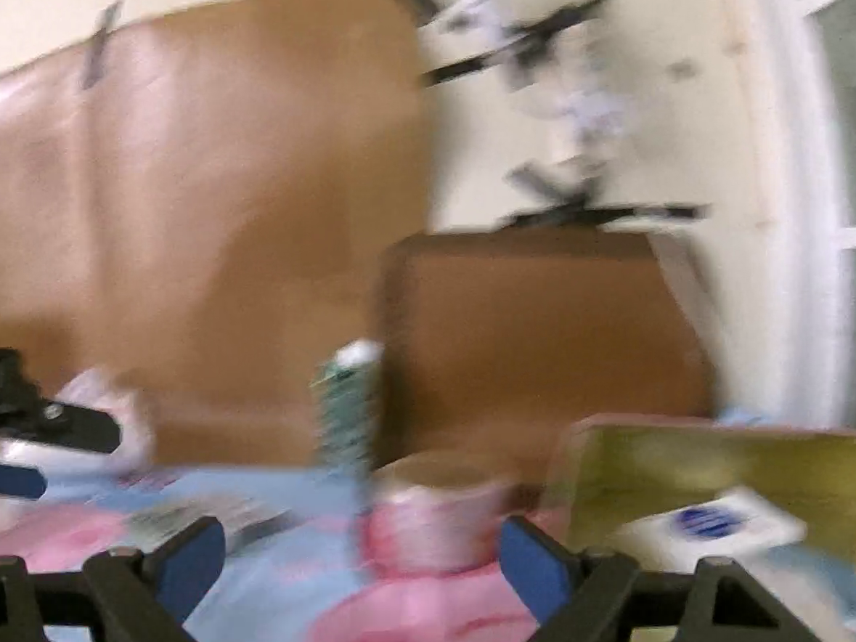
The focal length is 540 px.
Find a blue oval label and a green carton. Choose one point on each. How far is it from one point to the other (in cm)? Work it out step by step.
Blue oval label: pixel (715, 523), depth ≈ 29.3 cm
Green carton: pixel (348, 403), depth ≈ 50.3 cm
Offset across the image ≈ 25.5 cm
Depth offset = 50.3 - 29.3 = 21.0 cm
Straight-line distance = √(offset across the image² + depth offset²) = √(25.5² + 21.0²) = 33.0 cm
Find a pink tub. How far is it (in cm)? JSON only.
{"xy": [435, 519], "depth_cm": 31.5}
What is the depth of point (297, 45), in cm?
48.9
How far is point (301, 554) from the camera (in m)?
0.349
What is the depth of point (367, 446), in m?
0.516
